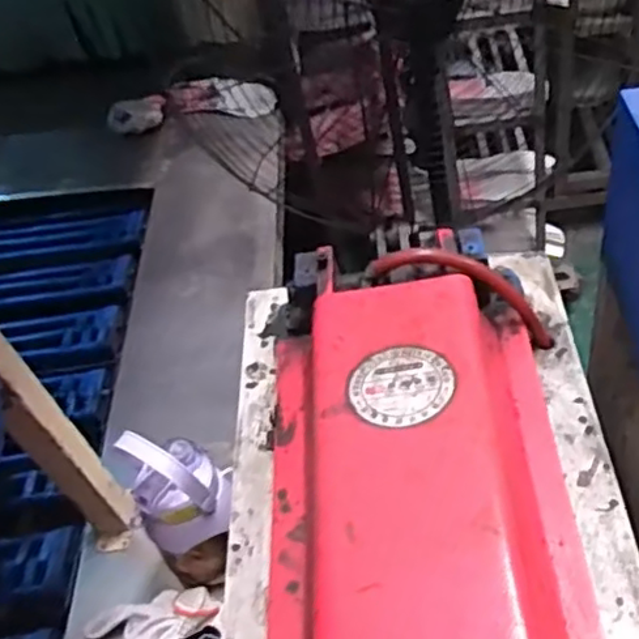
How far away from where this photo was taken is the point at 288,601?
0.66 metres

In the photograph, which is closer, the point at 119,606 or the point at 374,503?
the point at 374,503

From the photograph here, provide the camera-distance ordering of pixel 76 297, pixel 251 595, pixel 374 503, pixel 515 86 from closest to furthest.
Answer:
pixel 374 503 → pixel 251 595 → pixel 76 297 → pixel 515 86

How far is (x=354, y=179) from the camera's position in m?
1.74

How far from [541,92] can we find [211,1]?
0.76 metres

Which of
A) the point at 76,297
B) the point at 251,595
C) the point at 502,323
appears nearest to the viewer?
the point at 251,595

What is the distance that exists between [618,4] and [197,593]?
1687mm

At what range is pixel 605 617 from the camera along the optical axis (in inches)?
24.47

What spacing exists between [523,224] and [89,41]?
1.10m

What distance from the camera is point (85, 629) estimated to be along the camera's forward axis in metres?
0.89

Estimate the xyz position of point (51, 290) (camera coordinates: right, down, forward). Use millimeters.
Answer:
(-428, -38, 1369)

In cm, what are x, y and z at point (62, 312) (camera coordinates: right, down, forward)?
(-39.8, -0.2, 131.6)

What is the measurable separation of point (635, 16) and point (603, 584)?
1.63 metres

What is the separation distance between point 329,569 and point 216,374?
2.208ft

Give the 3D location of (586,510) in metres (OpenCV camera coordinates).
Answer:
(0.260, 0.187, 0.699)

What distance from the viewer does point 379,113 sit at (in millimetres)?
1675

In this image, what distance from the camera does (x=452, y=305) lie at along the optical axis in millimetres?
755

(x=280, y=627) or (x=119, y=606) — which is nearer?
(x=280, y=627)

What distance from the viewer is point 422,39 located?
3.771ft

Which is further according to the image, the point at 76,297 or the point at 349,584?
the point at 76,297

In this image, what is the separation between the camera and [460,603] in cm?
54.2

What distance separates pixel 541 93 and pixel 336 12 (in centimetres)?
45.4

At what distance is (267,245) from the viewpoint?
1.33 metres
